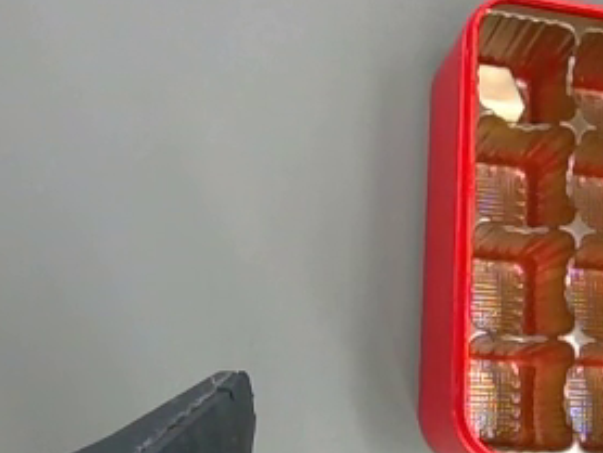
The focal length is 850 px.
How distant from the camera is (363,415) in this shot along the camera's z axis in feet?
1.111

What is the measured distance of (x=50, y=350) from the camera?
0.334 metres

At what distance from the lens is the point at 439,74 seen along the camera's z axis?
36.1 cm

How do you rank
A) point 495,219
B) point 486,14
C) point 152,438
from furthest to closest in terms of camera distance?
point 495,219
point 486,14
point 152,438

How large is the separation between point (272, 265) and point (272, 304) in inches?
0.63

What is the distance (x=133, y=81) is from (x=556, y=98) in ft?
0.574

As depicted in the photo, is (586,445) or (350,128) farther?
(350,128)

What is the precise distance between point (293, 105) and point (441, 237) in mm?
88

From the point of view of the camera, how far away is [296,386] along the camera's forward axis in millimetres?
339

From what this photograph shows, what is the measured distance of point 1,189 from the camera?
1.138 feet

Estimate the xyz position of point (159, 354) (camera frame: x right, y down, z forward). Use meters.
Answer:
(-0.053, 0.049, 0.337)

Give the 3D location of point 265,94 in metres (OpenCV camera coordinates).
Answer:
(-0.014, -0.055, 0.368)

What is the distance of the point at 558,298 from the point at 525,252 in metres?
0.024

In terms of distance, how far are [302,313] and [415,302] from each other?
0.155ft

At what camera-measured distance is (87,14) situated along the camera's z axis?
0.368 m

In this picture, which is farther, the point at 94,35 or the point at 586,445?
the point at 94,35

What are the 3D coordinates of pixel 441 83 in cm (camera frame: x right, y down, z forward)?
(5.9, -6.0, 35.5)

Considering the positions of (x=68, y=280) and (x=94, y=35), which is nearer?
(x=68, y=280)

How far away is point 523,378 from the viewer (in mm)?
344

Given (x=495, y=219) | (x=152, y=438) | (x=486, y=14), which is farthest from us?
(x=495, y=219)

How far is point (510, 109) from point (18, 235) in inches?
7.91

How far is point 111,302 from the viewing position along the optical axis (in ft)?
1.116

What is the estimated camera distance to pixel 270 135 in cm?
36.4
